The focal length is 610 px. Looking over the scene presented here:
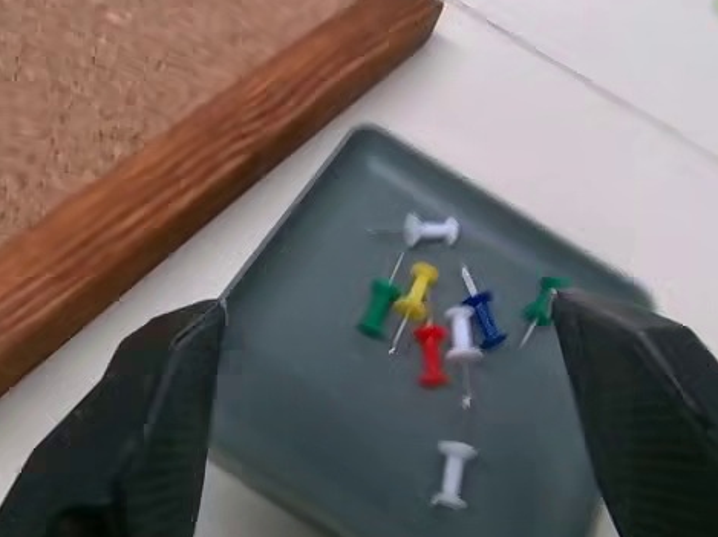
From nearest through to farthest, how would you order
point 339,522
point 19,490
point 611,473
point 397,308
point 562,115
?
point 19,490, point 611,473, point 339,522, point 397,308, point 562,115

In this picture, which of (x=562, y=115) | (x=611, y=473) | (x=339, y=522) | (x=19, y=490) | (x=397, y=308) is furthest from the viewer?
(x=562, y=115)

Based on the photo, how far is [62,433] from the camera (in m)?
0.064

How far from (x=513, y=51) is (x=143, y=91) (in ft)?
0.474

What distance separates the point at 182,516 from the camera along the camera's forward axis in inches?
2.99

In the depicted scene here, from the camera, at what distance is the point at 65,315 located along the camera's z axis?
0.124 metres

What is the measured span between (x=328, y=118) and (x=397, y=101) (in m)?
0.030

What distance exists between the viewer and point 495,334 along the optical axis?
166 millimetres

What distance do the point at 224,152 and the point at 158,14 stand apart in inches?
1.99

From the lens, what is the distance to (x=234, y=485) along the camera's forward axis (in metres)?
0.129

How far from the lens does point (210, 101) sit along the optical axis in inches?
6.07

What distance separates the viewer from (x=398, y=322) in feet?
0.525

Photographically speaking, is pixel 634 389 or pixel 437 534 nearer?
pixel 634 389

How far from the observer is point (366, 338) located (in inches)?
6.09

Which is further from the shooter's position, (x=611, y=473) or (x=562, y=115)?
(x=562, y=115)

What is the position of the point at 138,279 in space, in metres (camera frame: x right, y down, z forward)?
(-0.053, 0.003, 0.142)

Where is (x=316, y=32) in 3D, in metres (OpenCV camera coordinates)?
(-0.013, -0.070, 0.178)

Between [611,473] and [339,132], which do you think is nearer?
[611,473]

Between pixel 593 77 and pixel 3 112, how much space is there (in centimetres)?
20.6

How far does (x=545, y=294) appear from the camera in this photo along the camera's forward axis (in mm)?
177

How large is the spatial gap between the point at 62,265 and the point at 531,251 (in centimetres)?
12.7

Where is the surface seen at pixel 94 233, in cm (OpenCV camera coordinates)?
(-5.7, -0.8, 12.7)
